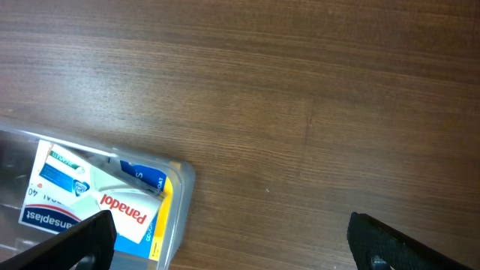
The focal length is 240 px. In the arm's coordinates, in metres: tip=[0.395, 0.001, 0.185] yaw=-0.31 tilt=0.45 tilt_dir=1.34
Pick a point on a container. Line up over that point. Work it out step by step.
Container: at (22, 134)
Where the gripper would land: (244, 166)
Offset right in the picture ≈ -0.287 m
Offset up in the picture ≈ 0.036 m
Picture right, in the arm's axes = (cos(yaw), sin(yaw)) = (cos(-0.31), sin(-0.31)) = (0.952, -0.305)
Picture up, in the arm's axes = (-sin(yaw), cos(yaw)) = (0.305, 0.952)
Move = offset right × picture right + offset up × picture up = -0.287 × (0.952, -0.305) + 0.036 × (0.305, 0.952) = (-0.262, 0.122) m
Target = tip + move = (0.395, 0.001) + (-0.262, 0.122) = (0.133, 0.123) m
Distance to move = √((-0.262)² + 0.122²) = 0.289 m
Lined up before the move (within 0.02 m)? 0.289 ≥ 0.02, so no
